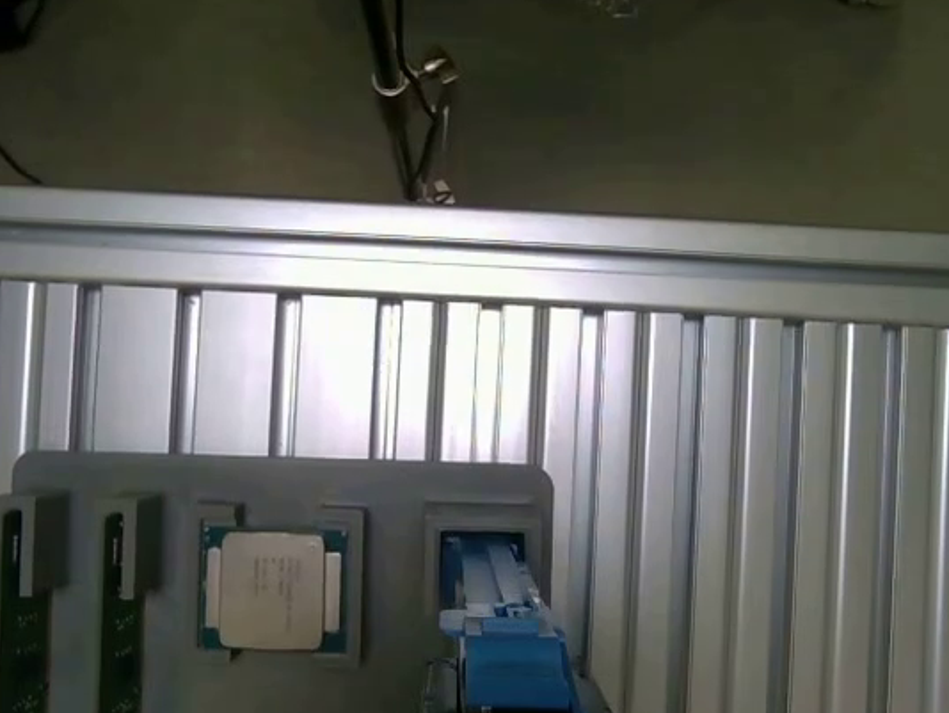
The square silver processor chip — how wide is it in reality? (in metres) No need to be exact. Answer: 0.04 metres.
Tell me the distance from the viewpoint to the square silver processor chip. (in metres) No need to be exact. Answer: 0.25 metres.
